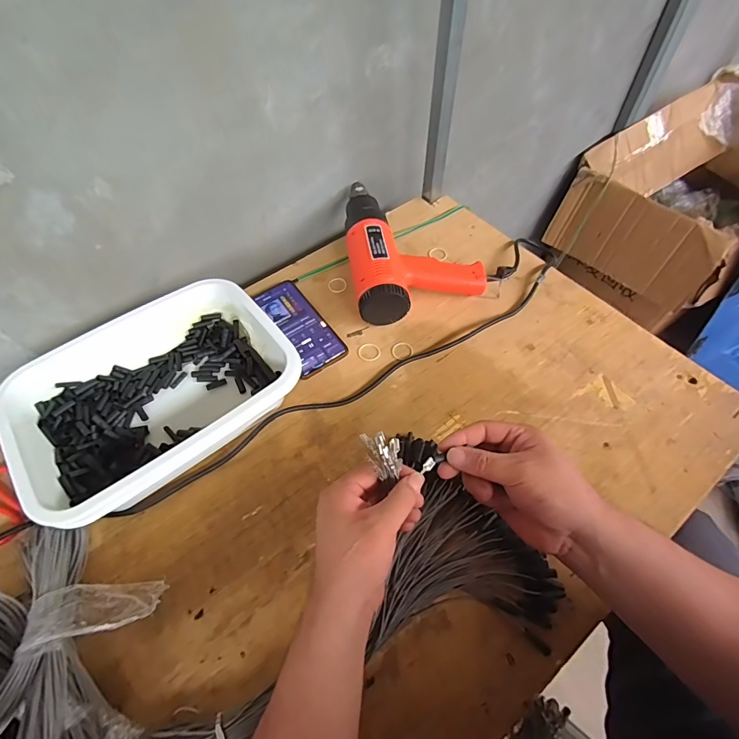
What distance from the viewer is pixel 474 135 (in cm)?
87.9

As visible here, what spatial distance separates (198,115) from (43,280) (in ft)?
0.910

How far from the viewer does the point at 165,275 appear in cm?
61.9

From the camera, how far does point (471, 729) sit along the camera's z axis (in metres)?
0.361

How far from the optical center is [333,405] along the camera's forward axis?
53.5 centimetres

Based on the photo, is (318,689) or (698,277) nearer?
(318,689)

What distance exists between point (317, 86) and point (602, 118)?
0.978 meters

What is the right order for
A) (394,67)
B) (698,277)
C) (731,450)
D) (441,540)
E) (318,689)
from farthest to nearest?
(698,277), (394,67), (731,450), (441,540), (318,689)

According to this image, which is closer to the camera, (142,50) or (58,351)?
(142,50)

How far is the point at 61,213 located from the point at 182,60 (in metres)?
0.222

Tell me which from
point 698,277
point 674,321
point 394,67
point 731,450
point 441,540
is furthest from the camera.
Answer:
point 674,321

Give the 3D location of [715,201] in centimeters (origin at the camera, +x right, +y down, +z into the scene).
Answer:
(110.7, -53.6, 134.6)

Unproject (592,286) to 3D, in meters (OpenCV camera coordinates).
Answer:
(0.694, -0.258, 1.309)

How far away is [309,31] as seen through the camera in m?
0.536

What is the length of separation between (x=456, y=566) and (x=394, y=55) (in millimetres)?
703

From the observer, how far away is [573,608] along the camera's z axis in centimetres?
40.3

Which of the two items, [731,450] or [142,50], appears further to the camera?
[731,450]

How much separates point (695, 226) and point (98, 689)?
1387 mm

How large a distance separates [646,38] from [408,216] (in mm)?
929

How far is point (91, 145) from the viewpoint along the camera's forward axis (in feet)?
1.535

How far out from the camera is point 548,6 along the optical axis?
2.547ft

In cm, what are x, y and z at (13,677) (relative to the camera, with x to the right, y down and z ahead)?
(-27.5, 23.9, 32.5)

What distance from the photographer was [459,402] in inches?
20.99
